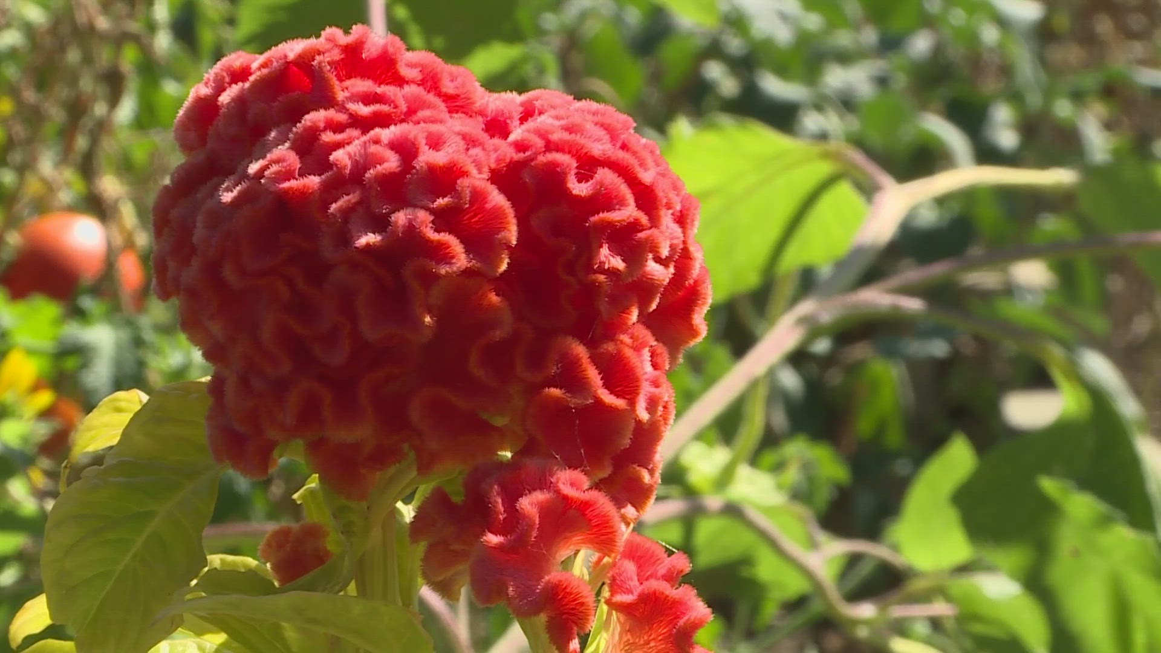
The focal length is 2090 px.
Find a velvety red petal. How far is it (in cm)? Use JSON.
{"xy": [422, 268], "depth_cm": 43.1}
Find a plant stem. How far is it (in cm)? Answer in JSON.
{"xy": [386, 539], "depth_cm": 45.9}
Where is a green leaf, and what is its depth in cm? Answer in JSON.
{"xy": [133, 525], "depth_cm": 45.5}
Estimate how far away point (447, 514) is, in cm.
43.4
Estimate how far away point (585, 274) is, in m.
0.437
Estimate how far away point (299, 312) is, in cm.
43.8
